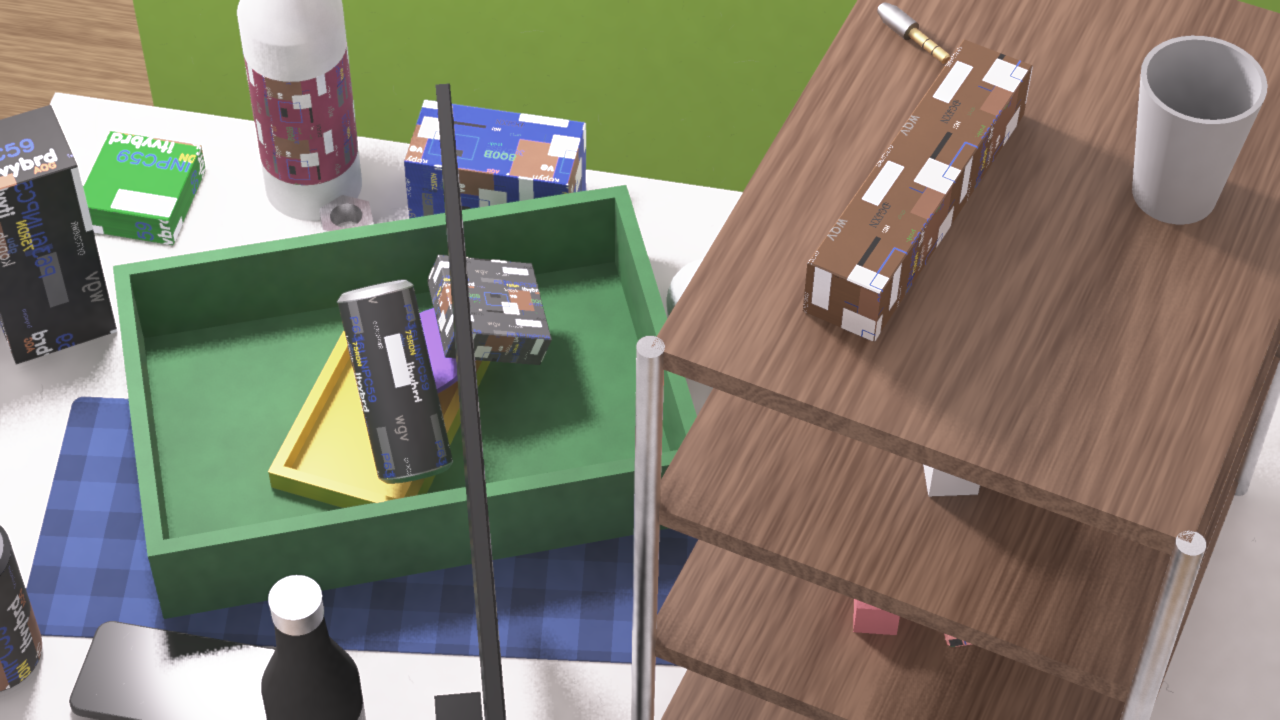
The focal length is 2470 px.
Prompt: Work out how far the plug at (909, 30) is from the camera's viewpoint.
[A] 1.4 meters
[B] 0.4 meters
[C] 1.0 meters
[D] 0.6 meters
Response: [A] 1.4 meters

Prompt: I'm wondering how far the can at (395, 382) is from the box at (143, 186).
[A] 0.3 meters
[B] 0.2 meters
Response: [A] 0.3 meters

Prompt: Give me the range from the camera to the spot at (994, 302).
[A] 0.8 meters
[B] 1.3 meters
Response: [B] 1.3 meters

